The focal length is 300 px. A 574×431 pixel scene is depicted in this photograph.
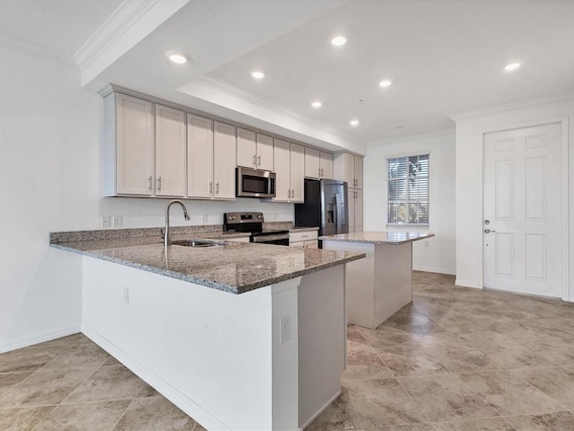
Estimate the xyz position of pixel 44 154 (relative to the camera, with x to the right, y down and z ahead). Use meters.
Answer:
(-2.20, -0.56, 2.83)

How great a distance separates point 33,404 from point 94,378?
323mm

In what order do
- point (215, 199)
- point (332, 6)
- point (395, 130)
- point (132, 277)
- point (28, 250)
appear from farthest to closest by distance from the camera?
point (395, 130) → point (215, 199) → point (28, 250) → point (132, 277) → point (332, 6)

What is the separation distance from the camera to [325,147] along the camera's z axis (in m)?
5.54

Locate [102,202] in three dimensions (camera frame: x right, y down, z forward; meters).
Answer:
(-1.89, -0.13, 3.17)

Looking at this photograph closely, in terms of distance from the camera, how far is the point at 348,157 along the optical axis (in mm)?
5984

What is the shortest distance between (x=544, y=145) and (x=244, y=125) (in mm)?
4073

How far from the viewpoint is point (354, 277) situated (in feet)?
10.2

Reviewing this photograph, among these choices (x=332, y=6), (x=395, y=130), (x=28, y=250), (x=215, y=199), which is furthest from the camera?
(x=395, y=130)

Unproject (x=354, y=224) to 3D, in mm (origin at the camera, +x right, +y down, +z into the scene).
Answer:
(1391, 175, 6087)

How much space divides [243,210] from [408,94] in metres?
2.75

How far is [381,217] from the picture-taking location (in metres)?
6.26

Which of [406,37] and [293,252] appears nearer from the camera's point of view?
[293,252]

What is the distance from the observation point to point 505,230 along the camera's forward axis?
13.6 feet

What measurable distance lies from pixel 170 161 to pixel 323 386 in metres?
2.73

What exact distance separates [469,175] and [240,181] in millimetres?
3382

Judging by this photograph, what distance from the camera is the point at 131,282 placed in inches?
84.8

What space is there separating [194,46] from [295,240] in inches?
124

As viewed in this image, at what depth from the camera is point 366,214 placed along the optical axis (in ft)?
21.2

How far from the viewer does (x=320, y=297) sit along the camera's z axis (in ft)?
5.58

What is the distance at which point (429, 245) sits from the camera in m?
5.63

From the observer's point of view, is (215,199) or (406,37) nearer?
(406,37)
